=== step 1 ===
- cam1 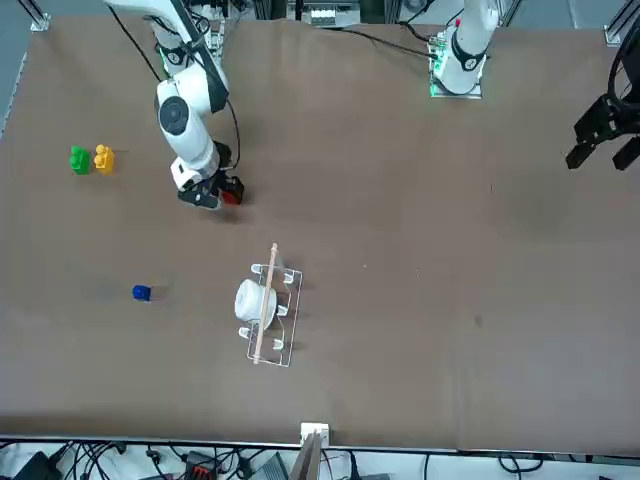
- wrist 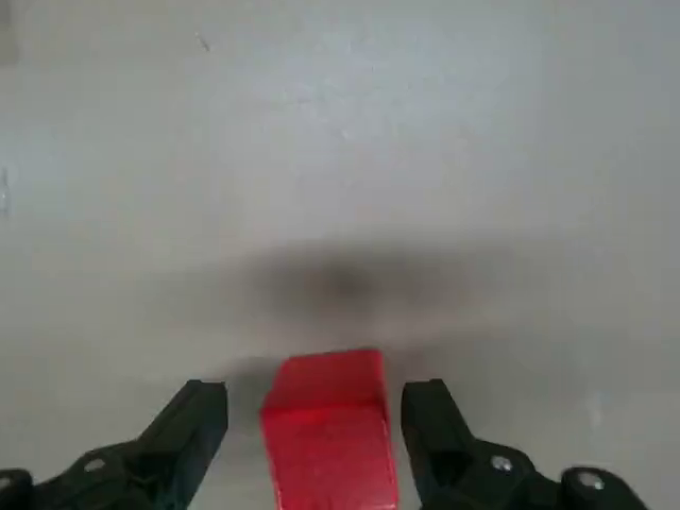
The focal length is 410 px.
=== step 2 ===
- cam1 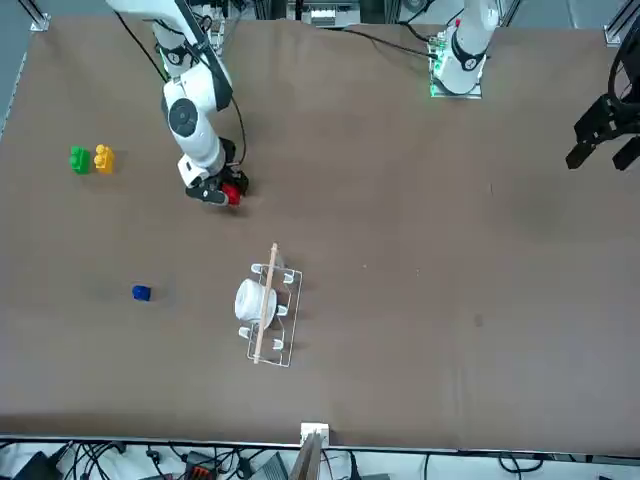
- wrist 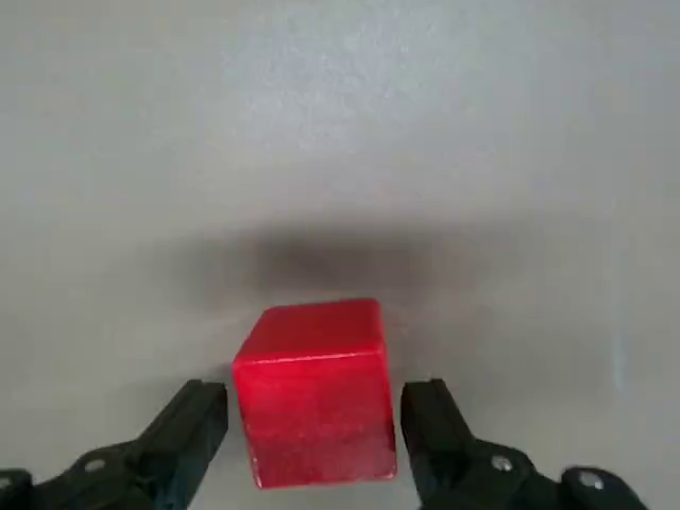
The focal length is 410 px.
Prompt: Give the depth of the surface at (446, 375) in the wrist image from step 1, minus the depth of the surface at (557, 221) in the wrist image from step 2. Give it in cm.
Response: 3.6 cm

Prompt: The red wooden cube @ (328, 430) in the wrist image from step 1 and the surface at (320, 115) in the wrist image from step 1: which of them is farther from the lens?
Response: The surface at (320, 115) in the wrist image from step 1

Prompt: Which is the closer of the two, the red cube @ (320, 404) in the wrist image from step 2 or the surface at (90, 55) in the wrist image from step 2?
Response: The red cube @ (320, 404) in the wrist image from step 2

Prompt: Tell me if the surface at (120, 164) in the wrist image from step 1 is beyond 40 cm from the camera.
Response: No

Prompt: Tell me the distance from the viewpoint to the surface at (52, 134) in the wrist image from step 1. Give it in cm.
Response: 19.0 cm

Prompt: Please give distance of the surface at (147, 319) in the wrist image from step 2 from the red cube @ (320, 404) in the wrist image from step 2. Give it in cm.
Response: 9.5 cm

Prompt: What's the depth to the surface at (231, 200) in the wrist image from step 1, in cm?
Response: 19.0 cm

